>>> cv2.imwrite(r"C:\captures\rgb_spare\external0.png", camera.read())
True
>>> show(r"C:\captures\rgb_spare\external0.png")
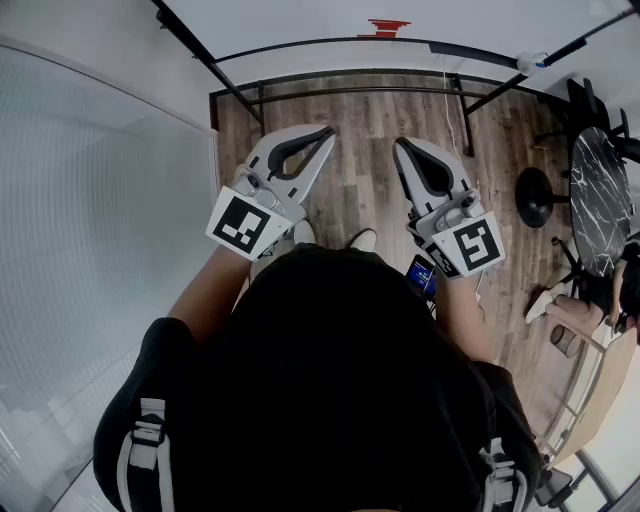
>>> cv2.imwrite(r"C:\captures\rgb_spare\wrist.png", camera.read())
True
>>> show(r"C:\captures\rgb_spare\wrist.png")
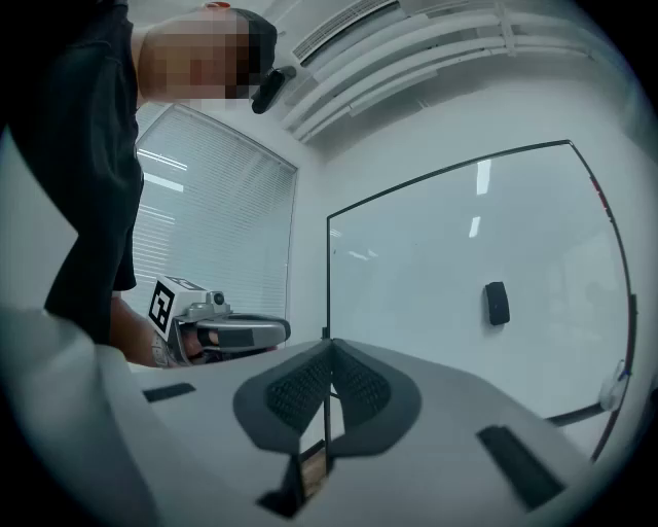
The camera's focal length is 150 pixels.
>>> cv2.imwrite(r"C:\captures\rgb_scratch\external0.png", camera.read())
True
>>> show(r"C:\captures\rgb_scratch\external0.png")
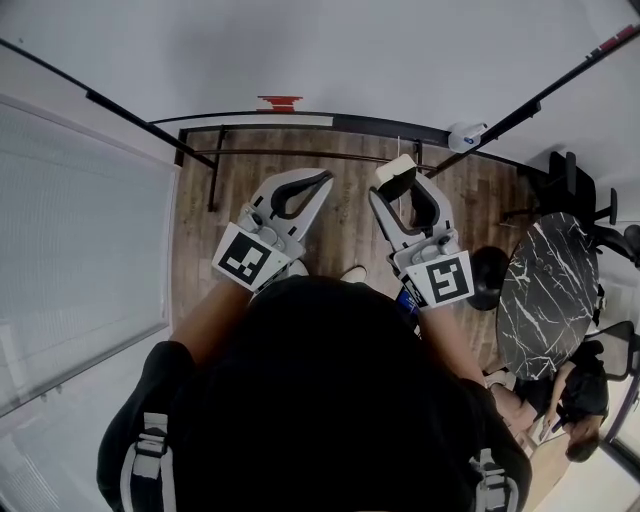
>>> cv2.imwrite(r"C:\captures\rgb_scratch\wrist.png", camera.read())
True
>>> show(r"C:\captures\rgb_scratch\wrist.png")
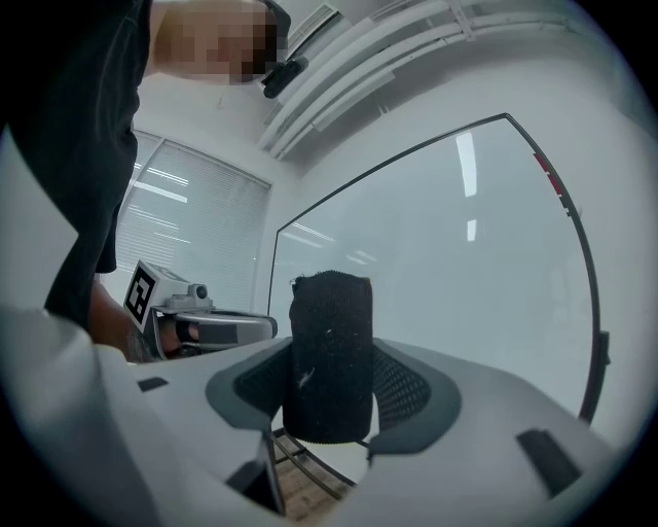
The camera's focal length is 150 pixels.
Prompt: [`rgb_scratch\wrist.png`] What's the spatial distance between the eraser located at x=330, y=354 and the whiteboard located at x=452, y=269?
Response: About 0.347 meters.

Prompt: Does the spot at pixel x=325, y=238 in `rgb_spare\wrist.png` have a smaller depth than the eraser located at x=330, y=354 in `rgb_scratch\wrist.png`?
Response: No.

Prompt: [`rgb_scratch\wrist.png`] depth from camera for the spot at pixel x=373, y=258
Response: About 0.454 meters.

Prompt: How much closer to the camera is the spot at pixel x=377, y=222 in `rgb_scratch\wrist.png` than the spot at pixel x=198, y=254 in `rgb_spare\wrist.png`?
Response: 0.206 meters.

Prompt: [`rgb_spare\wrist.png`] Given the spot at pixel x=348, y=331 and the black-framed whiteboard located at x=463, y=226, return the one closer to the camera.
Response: The black-framed whiteboard located at x=463, y=226.

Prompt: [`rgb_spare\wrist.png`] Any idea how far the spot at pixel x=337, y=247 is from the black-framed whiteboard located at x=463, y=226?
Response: About 0.544 meters.

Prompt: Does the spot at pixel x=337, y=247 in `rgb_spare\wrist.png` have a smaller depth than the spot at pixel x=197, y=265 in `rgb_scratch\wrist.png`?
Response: Yes.

